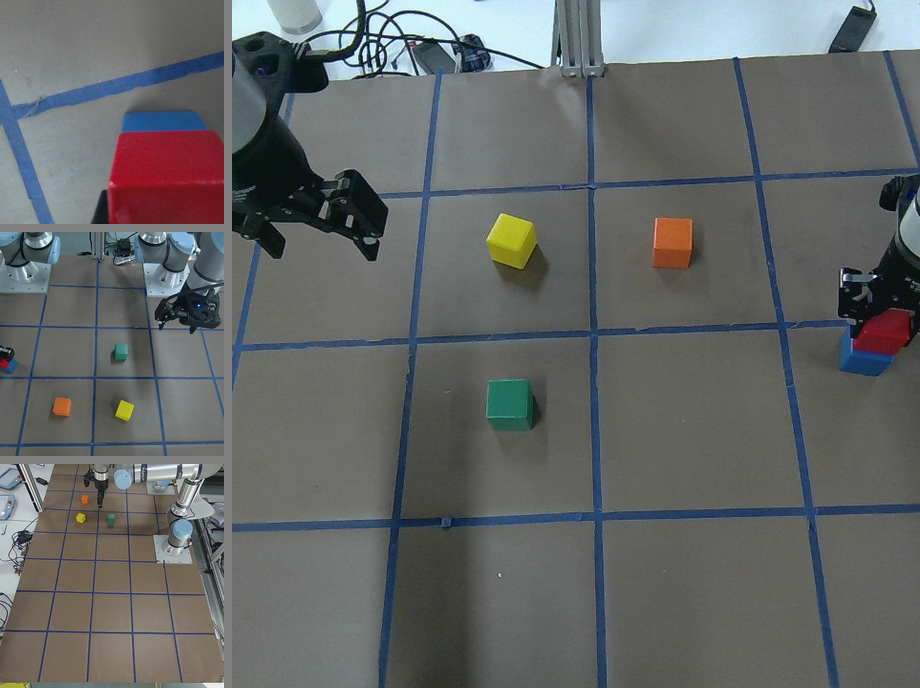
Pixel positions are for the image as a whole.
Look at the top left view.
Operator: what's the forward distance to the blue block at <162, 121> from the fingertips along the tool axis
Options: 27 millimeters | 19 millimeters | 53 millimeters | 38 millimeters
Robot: 38 millimeters
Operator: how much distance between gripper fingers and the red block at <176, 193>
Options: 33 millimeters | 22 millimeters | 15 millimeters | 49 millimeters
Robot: 49 millimeters
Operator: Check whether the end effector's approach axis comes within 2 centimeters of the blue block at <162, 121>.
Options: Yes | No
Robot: No
